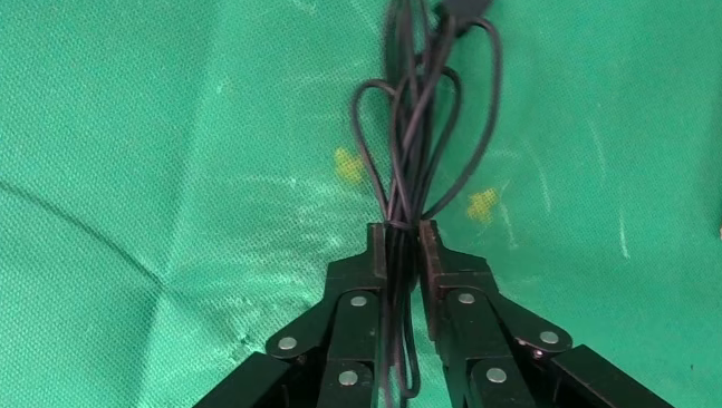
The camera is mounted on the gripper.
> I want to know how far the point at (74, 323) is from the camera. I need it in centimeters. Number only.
15.6
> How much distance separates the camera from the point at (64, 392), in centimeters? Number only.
15.6
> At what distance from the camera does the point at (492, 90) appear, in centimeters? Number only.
18.8
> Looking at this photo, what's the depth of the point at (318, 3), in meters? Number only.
0.171
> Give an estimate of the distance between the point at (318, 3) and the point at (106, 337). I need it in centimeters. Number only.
13.2
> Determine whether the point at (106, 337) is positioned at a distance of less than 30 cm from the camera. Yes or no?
yes
